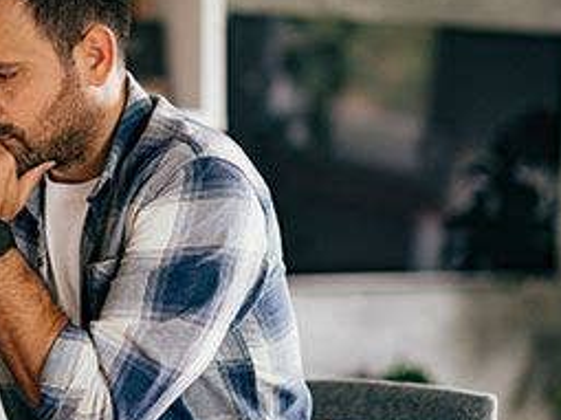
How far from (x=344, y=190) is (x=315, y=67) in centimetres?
37

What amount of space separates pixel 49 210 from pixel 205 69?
2.68m

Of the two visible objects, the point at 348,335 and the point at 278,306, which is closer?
the point at 278,306

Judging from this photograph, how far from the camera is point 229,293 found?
7.92 ft

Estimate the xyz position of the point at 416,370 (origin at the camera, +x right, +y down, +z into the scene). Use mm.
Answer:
(393, 463, 6030)

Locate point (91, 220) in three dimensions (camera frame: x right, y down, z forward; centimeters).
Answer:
(-24, 1, 260)

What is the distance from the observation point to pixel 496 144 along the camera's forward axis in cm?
657

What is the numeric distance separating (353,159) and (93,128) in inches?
142

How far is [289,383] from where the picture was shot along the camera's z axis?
256cm

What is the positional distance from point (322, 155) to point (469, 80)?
0.68m

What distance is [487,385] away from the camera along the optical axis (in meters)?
6.65

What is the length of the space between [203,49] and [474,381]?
5.81 feet

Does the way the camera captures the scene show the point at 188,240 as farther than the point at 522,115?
No

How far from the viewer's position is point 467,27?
256 inches

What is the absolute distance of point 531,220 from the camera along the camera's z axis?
665cm

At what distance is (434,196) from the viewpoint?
6.38 meters

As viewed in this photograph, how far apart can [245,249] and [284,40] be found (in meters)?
3.56

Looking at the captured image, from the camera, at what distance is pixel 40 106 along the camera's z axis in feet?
8.32

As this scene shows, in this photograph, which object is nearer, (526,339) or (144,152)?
(144,152)

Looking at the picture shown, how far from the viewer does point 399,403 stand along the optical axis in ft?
9.03

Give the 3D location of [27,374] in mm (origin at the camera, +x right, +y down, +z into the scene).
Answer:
(-294, 192, 2410)
